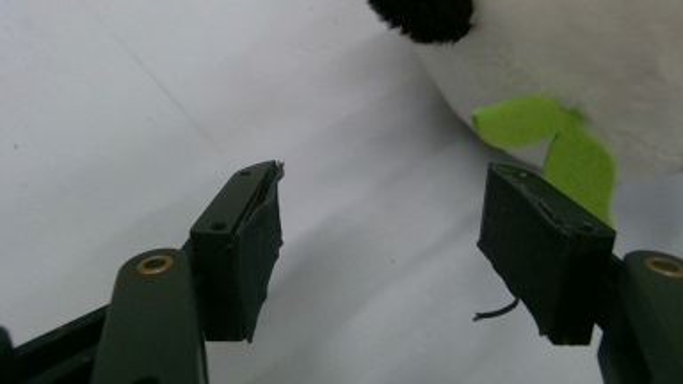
[request] Would the green felt leaf located at (x=514, y=121) make it through a 30mm-wide passage?
[reply] Yes
[request] Judging from the image, how far is the panda toy located at (x=570, y=45) from the green felt leaf located at (x=514, y=121), in millimeters?
[reply] 23mm
